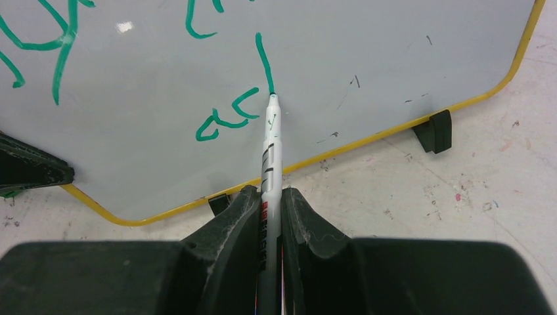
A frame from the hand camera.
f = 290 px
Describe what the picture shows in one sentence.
A gripper holds a white marker against a whiteboard with a yellow edge, with green strokes drawn on the board.
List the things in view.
Marker, whiteboard, green pen strokes, black gripper, speckled surface
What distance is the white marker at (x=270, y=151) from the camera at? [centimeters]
14.4 cm.
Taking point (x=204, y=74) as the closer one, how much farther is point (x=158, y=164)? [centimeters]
3.2 cm.
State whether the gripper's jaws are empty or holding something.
The jaws are holding a marker.
